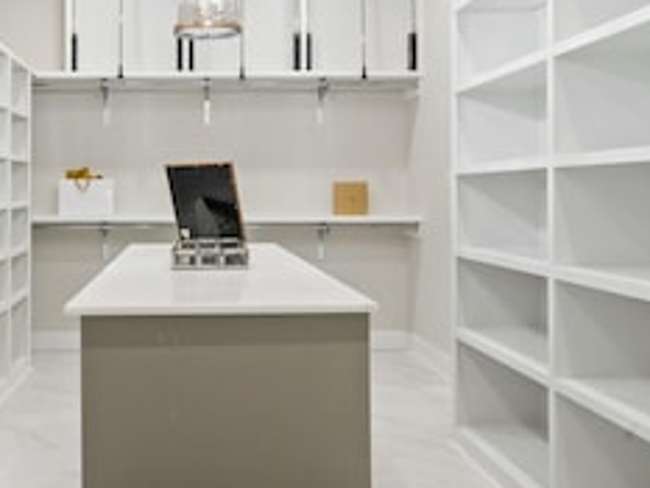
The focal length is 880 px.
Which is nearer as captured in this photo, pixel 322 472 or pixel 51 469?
pixel 322 472

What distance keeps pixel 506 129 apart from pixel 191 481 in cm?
282

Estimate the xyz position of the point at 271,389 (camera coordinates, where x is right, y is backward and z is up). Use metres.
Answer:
(-0.12, -1.85, -0.30)

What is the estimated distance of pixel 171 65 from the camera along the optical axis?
239 inches

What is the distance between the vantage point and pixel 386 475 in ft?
12.2

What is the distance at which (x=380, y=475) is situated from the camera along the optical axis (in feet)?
12.2

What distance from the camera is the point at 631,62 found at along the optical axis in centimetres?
319

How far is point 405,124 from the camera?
6.45m

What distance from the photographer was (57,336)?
6.06 meters

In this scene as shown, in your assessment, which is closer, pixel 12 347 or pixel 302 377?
pixel 302 377

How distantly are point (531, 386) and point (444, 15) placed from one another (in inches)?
94.0

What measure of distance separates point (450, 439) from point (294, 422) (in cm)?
257

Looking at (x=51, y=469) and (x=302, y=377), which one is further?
(x=51, y=469)

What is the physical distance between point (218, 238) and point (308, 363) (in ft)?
3.15

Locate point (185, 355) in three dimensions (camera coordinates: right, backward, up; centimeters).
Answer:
(-30, -182, -23)

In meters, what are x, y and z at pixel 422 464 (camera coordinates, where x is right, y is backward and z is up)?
(0.38, -3.90, -0.92)

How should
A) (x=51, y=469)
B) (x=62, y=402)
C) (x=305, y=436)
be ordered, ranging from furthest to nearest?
(x=62, y=402) > (x=51, y=469) > (x=305, y=436)

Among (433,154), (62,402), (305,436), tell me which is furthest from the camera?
(433,154)

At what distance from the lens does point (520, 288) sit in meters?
4.27

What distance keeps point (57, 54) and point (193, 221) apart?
3.79 meters

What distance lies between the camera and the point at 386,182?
6.45 metres

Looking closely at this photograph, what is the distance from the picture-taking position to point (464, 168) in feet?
13.7

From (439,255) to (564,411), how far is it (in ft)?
8.50
